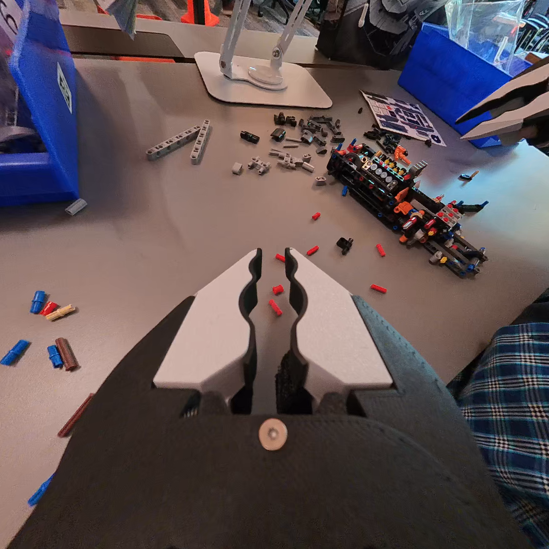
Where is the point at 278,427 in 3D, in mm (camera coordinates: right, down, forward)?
(1, 34, 51)

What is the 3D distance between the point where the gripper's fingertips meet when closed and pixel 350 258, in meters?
0.130

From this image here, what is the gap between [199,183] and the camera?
260mm

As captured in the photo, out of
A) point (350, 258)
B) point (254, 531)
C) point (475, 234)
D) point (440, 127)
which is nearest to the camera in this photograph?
point (254, 531)

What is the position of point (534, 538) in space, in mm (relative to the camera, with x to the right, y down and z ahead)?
(147, 149, 130)

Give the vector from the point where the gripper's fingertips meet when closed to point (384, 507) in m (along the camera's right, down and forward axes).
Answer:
(0.019, 0.056, -0.112)

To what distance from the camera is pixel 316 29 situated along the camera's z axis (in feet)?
10.497

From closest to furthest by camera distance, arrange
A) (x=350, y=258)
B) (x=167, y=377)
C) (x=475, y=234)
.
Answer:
(x=167, y=377) < (x=350, y=258) < (x=475, y=234)

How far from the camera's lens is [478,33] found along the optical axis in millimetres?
410

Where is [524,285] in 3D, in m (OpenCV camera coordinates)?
(0.313, 0.014, 0.288)

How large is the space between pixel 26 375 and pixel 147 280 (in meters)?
0.090

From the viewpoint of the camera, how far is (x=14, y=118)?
0.171 meters

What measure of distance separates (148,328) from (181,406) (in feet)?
0.444

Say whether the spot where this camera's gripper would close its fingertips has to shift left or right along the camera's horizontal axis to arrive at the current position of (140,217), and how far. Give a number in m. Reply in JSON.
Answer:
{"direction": "left", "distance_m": 0.128}

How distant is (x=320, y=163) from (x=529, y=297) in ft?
1.015

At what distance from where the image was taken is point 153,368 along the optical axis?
0.218 feet

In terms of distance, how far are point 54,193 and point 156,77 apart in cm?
27.9

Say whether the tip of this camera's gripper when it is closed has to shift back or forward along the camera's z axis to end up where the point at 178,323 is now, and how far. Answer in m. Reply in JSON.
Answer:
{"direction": "back", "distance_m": 0.070}

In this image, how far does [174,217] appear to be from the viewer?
0.229 m

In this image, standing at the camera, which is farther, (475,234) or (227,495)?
(475,234)

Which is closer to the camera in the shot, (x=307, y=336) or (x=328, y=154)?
(x=307, y=336)

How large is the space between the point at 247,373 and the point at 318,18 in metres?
5.017

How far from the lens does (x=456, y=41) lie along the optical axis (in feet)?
1.475

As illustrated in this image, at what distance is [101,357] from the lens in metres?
0.157

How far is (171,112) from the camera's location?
1.032ft

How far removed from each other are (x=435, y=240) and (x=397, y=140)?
0.783 ft

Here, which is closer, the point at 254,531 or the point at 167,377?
the point at 254,531
